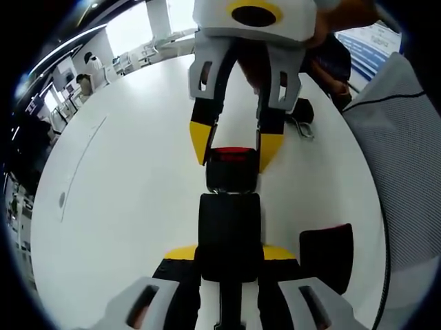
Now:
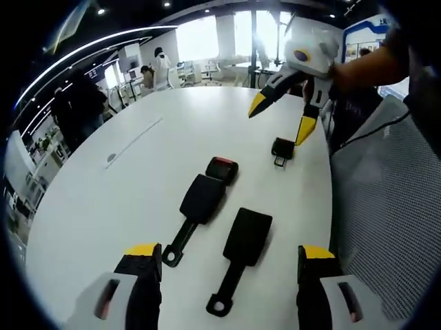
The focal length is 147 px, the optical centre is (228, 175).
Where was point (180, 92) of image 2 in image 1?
[119, 82]
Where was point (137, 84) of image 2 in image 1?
[77, 97]
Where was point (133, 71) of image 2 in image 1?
[70, 85]
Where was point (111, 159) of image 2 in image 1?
[63, 201]
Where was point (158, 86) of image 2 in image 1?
[97, 89]
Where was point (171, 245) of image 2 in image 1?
[220, 321]
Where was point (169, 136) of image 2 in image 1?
[121, 137]
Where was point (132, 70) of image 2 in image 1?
[69, 84]
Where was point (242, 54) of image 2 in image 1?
[178, 30]
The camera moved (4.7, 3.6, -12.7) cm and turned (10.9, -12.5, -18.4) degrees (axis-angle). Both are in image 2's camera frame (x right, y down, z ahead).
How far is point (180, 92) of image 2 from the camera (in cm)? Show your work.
Same point in image 1: (119, 82)
Lens distortion: too large to triangulate
Depth ≈ 71.2 cm
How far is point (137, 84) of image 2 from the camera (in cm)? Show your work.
Same point in image 1: (77, 97)
Lens distortion: too large to triangulate
Depth ≈ 231.3 cm
